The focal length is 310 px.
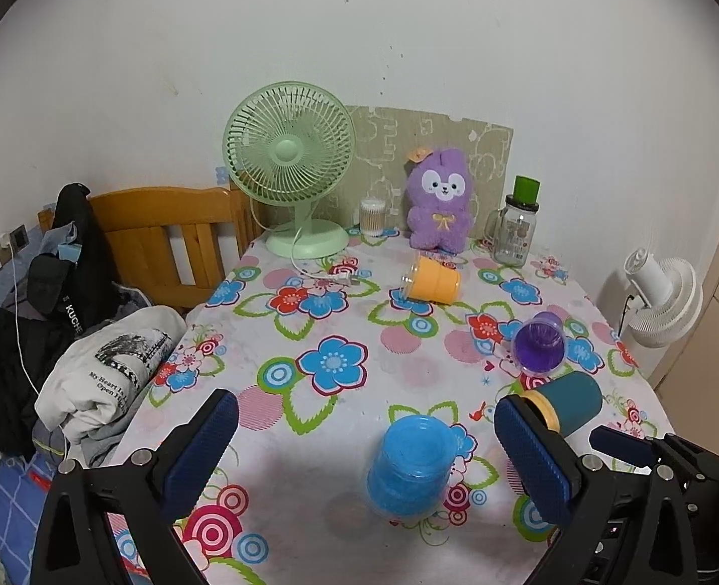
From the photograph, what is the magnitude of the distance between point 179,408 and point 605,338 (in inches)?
25.29

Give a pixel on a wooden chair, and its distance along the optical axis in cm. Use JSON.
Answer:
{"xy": [161, 239], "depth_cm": 72.5}

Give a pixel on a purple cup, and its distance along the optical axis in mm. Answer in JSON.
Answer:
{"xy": [540, 342], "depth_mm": 392}

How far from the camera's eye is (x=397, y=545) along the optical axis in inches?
7.37

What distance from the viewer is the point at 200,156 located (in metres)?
0.632

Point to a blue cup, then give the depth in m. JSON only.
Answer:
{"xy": [412, 463], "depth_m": 0.180}

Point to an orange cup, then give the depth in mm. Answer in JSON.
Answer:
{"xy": [434, 282], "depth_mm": 440}

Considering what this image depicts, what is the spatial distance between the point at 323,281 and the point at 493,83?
0.565 m

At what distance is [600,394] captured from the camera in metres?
0.256

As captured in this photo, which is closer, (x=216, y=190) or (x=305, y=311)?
(x=305, y=311)

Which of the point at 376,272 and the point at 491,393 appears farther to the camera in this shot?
the point at 376,272

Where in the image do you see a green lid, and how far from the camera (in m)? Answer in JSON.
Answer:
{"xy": [527, 190], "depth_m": 0.517}

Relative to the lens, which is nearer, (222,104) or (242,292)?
(242,292)

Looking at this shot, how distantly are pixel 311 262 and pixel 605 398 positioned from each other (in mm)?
537

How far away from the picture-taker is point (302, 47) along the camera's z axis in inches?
19.57

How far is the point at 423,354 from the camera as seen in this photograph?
0.381m

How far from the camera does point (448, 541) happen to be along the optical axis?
0.613ft

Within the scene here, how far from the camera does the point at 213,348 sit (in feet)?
1.216

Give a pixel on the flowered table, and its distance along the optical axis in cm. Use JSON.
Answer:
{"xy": [341, 405], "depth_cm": 31.3}

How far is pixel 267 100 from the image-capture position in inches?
15.63

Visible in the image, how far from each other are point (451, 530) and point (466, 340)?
0.258m

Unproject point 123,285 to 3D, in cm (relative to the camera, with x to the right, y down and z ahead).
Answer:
(-77.3, -3.1, 79.8)

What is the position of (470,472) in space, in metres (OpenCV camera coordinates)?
(0.104, 0.169, 0.243)
